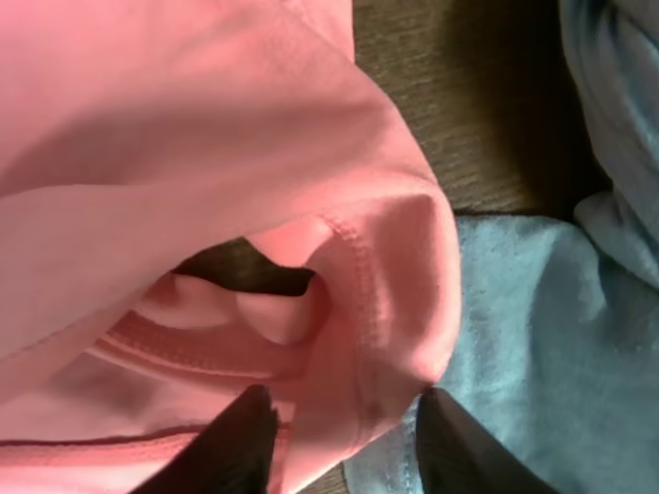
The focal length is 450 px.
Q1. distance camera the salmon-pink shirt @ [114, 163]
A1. 95 mm or so.

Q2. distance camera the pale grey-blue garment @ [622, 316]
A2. 113 mm or so.

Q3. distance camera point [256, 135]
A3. 89 mm or so.

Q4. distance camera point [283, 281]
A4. 108 mm or so.

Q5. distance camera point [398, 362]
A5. 87 mm or so.

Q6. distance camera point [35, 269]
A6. 76 mm or so.

